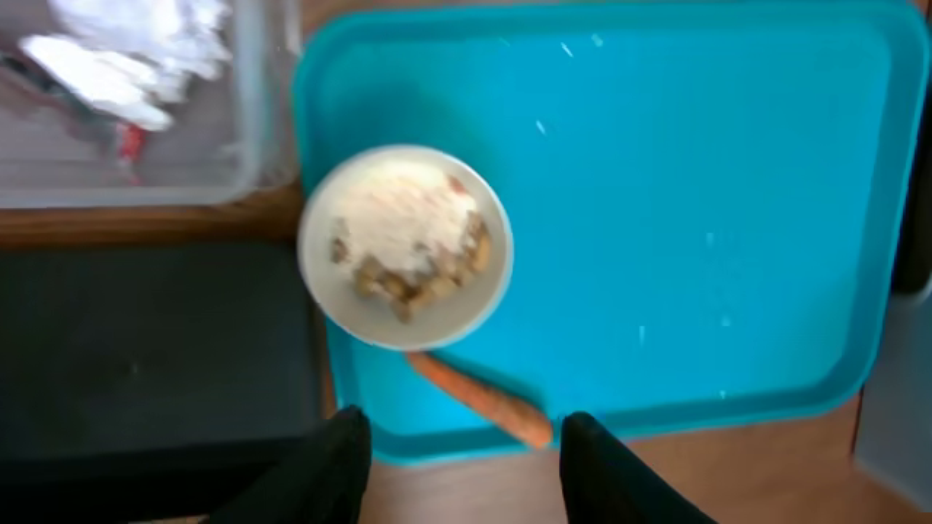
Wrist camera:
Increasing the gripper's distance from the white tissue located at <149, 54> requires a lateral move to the right.
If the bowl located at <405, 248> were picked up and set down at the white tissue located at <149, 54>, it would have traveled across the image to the left.
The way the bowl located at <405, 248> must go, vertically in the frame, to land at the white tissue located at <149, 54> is up.
